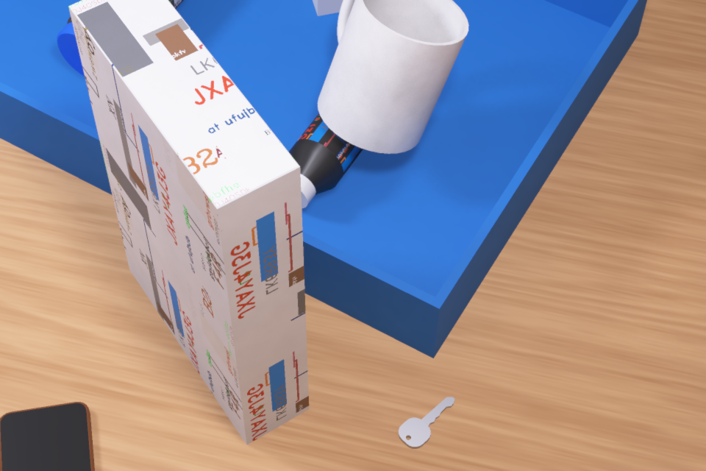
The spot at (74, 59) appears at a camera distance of 119.8 centimetres.
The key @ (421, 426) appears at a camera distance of 102.7 centimetres.
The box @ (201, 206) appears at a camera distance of 79.6 centimetres.
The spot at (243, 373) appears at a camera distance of 93.3 centimetres.
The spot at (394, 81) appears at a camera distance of 105.1 centimetres.
